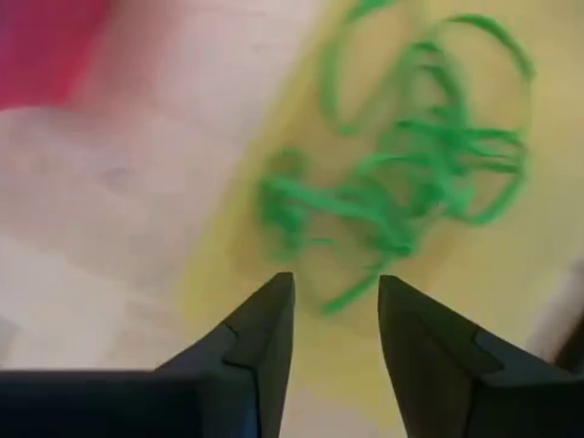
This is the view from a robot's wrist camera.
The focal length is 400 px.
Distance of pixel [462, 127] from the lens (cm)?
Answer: 19.9 centimeters
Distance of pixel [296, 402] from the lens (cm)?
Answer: 23.2 centimeters
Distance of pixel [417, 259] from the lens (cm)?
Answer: 21.3 centimeters
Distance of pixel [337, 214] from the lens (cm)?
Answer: 20.9 centimeters
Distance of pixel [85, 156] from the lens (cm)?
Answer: 20.7 centimeters
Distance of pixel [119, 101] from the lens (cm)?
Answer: 20.1 centimeters
